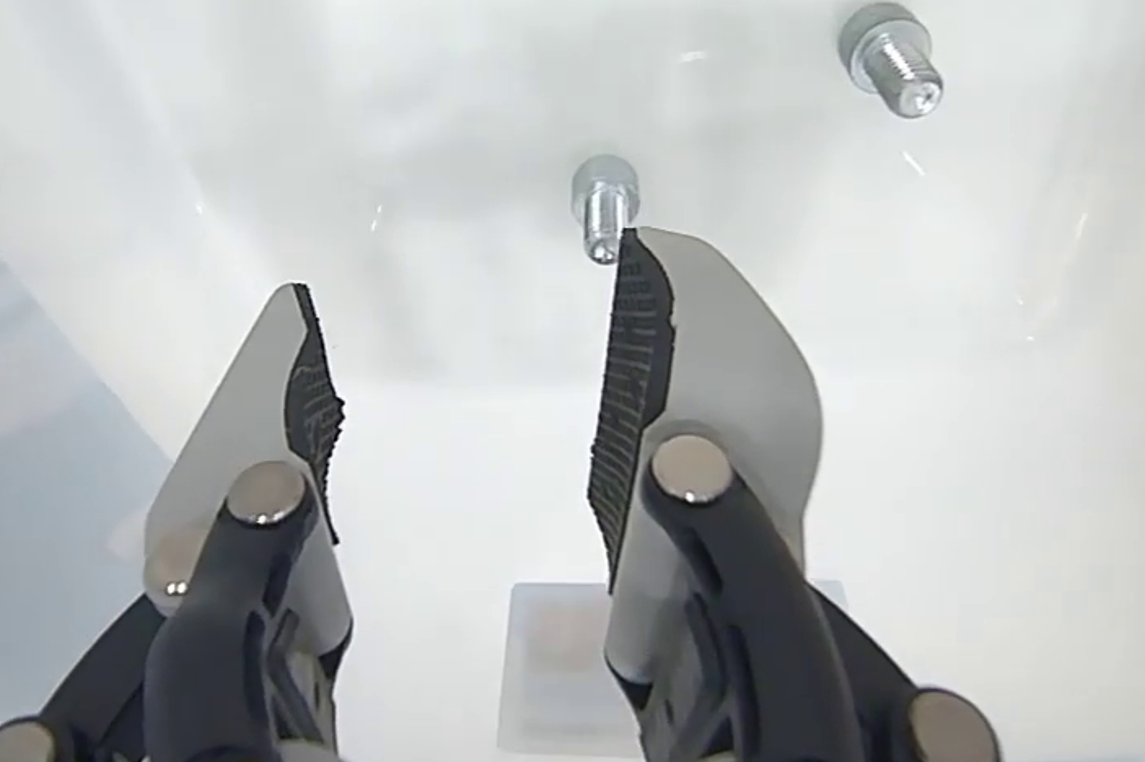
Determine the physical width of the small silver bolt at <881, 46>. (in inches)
Around 0.5 in
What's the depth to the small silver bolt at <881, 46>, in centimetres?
Around 11.6 cm
